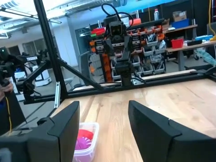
In your own frame, how far and which ways do you need to move to touch the tupperware at 85,139 (inches)? Leave out the unit. Count right and up and forward as positive.
(-0.9, -8.1, 7.4)
